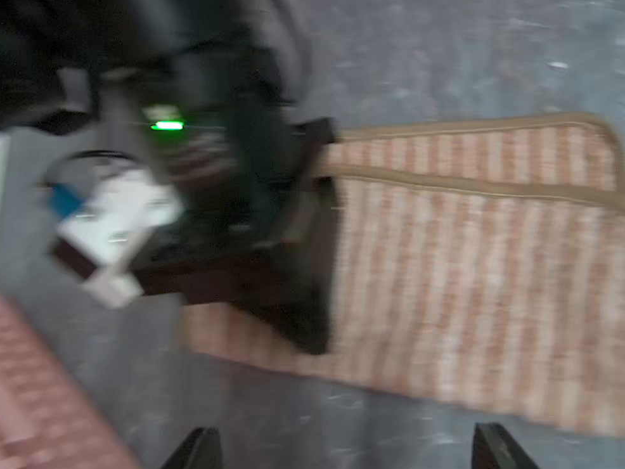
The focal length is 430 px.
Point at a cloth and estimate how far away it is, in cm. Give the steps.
Location: (488, 274)
Edges: (415, 397), (471, 121)
Apparent size = sqrt((471 - 415)**2 + (397 - 121)**2) = 282 px
True size ~ 13.9 cm
Depth = focal length * true size / apparent size = 430 * 13.9 / 282 = 21.2 cm
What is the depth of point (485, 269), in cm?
21.6
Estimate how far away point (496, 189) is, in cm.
22.2
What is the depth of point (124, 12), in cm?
12.7
